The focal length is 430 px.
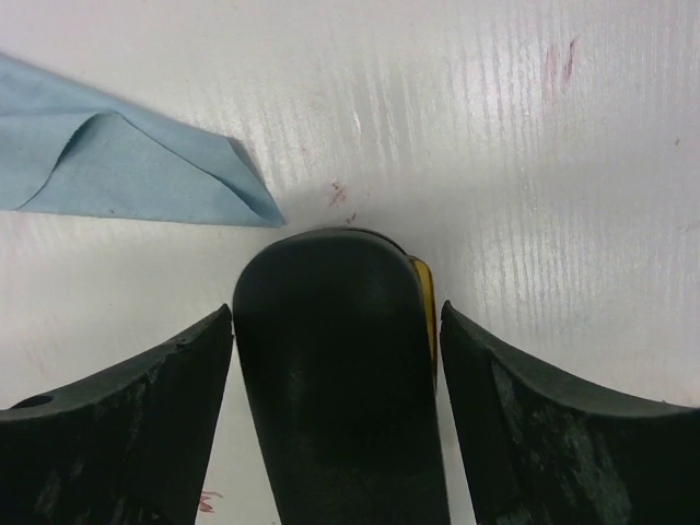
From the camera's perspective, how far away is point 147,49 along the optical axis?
0.141 m

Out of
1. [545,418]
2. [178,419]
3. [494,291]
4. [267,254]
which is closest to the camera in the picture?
[545,418]

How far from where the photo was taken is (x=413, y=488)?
0.135 metres

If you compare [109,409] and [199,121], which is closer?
[109,409]

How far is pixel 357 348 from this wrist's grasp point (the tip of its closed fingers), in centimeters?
2.5

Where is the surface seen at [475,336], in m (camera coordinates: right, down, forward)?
(0.033, 0.019, 0.115)

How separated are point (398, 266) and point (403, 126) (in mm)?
50

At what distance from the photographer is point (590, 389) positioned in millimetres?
80

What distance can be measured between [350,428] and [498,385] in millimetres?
56

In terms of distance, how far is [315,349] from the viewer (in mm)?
127

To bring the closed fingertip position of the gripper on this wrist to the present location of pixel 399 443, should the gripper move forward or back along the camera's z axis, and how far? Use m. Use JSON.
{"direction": "back", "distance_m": 0.018}

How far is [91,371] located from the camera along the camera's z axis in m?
0.178

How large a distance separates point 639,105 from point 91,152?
183mm

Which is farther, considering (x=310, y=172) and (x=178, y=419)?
(x=310, y=172)

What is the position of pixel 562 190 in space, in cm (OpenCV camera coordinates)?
(7.1, -2.5, 14.5)

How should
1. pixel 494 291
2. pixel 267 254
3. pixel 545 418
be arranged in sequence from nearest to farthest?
pixel 545 418 < pixel 267 254 < pixel 494 291

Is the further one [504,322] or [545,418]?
[504,322]

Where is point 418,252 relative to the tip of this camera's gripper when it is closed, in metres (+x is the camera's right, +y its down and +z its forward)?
(0.030, -0.024, 0.005)

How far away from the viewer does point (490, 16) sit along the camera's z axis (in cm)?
13.2

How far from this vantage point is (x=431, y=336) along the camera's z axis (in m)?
0.149

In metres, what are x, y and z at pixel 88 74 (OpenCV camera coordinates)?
(-0.090, -0.065, 0.144)

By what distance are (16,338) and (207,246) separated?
0.095m

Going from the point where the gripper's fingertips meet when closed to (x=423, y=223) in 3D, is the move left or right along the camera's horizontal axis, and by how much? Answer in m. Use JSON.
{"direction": "right", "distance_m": 0.031}

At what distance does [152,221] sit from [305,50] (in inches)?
3.22

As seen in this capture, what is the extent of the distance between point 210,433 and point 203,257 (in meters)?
0.064

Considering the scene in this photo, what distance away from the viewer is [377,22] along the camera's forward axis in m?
0.134

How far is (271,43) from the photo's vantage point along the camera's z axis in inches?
5.44
